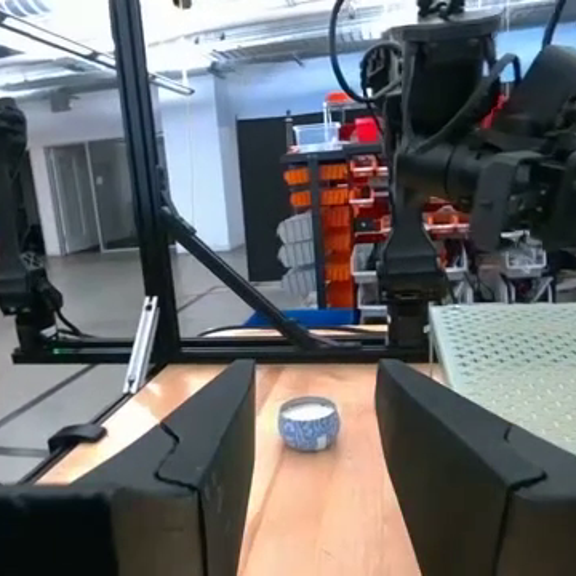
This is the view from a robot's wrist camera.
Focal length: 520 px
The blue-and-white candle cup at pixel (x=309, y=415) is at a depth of 51.8 centimetres.
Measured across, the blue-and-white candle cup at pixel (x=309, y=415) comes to 6.0 centimetres.
